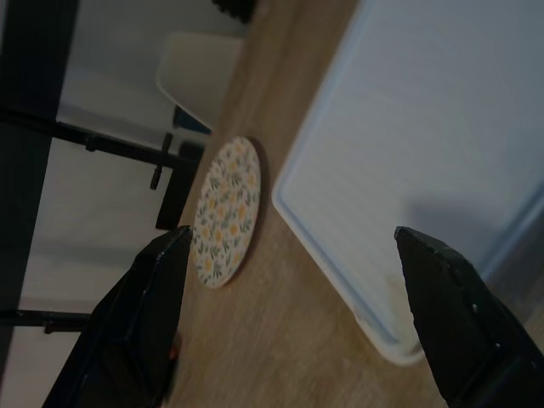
what depth is the surface at (301, 25) at
Reply in plain English.
The distance from the camera to the surface at (301, 25) is 38.0 cm.
The surface at (196, 328) closer than the surface at (341, 391)?
No.
What is the direct line distance between the surface at (196, 328) and the surface at (439, 155)? Reply in plain English.
The real-world distance between the surface at (196, 328) and the surface at (439, 155) is approximately 36.9 cm.
Who is nearer to the camera, the surface at (303, 316) or the surface at (242, 345)? Reply in plain English.
The nearer to the camera, of the surface at (303, 316) and the surface at (242, 345), is the surface at (303, 316).
Along the viewing direction, how far away is the surface at (439, 155)? Reply in plain English.
Seen from the camera, the surface at (439, 155) lies at a depth of 19.4 cm.
How far does the camera sit from the surface at (199, 266)? Reply in plain English.
The depth at the surface at (199, 266) is 46.0 cm.
